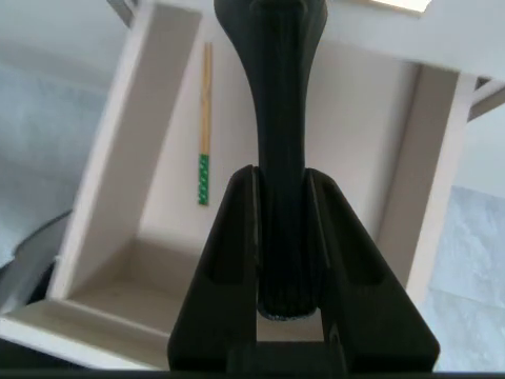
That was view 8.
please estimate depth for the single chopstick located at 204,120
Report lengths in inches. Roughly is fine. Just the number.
20
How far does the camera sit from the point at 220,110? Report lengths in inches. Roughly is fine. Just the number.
20
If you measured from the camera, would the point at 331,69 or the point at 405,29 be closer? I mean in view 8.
point at 405,29
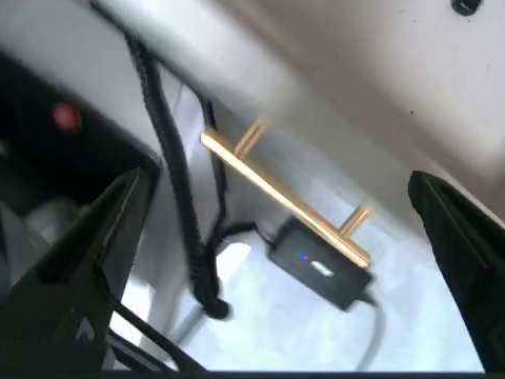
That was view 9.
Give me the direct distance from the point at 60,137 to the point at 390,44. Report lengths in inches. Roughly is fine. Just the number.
16
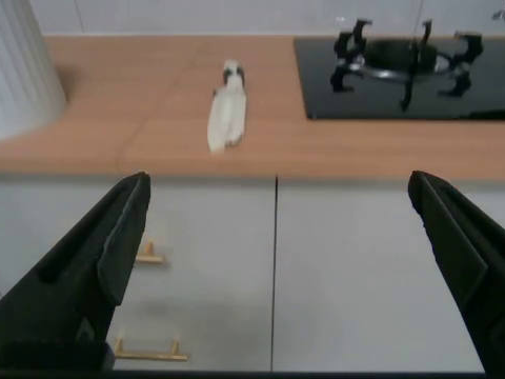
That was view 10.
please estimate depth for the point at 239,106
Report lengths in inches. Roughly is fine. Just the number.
17
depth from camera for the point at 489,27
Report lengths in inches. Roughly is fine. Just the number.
32
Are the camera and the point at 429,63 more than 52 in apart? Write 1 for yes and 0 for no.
0
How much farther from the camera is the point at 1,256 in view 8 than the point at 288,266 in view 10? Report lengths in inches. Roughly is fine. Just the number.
19
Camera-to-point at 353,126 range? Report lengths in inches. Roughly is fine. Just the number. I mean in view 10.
17
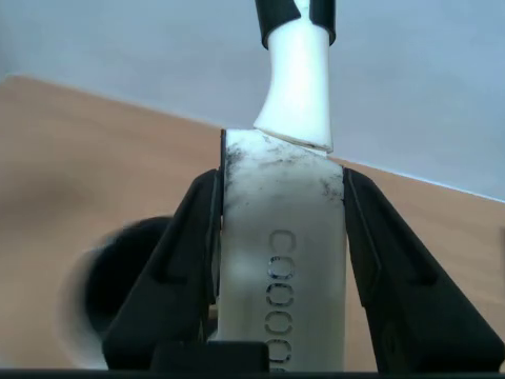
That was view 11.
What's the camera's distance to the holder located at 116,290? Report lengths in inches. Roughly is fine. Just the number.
11
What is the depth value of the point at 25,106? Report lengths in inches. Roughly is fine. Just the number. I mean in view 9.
18
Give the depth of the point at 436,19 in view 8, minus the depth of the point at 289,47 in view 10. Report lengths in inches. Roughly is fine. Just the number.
-17
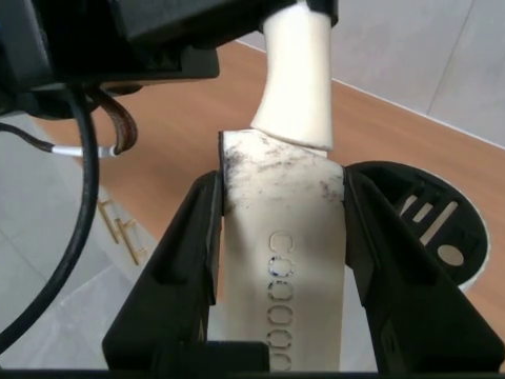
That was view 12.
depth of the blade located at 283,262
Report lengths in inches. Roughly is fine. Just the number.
5
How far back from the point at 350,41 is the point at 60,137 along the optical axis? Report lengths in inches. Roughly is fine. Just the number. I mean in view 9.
7
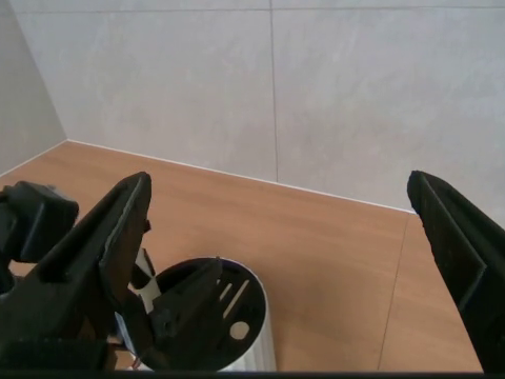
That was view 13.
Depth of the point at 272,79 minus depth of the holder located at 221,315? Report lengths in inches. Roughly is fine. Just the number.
14
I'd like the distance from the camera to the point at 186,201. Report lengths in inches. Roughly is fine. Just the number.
32
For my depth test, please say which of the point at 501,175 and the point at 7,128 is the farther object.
point at 7,128
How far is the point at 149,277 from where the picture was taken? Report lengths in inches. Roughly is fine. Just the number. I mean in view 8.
20
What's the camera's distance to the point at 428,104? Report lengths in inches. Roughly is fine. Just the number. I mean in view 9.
12
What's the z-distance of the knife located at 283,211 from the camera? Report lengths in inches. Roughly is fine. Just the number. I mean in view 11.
5
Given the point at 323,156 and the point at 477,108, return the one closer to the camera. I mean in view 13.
point at 477,108
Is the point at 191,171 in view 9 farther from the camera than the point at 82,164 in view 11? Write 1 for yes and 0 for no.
0
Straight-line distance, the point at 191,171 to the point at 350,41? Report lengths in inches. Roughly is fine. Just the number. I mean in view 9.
11
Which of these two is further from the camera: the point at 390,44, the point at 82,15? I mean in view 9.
point at 82,15
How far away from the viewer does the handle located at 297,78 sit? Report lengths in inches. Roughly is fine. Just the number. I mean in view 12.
5
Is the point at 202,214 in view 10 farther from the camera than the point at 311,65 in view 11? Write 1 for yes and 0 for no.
1
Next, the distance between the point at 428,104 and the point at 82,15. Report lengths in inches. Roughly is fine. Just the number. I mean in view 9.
16
